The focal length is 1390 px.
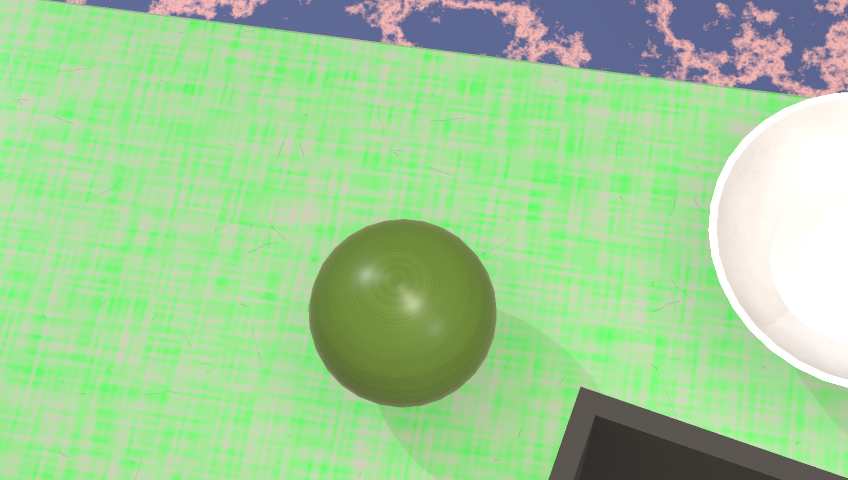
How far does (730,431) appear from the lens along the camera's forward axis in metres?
0.551

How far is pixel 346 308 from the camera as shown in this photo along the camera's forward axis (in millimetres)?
508

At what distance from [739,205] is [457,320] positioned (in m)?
0.137

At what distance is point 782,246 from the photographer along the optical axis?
575 mm

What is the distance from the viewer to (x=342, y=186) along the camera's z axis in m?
0.600

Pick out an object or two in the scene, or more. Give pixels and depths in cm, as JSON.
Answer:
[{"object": "ball", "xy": [402, 313], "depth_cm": 50.2}]

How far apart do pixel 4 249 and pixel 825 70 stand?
0.953m

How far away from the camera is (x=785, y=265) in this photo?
57.2 cm

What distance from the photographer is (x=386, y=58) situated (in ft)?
2.041

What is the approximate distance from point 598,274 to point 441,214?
0.071m

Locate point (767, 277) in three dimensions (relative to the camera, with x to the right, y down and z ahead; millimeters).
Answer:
(141, 15, 568)

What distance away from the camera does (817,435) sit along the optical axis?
54.9cm

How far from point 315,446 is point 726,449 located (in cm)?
22.1

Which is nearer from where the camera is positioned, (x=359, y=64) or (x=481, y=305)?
(x=481, y=305)

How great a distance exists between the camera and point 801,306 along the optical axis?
56.5 cm

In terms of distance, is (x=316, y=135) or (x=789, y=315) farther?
(x=316, y=135)

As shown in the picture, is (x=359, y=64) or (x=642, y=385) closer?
(x=642, y=385)

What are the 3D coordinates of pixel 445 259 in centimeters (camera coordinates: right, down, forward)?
(0.8, 0.7, 51.3)
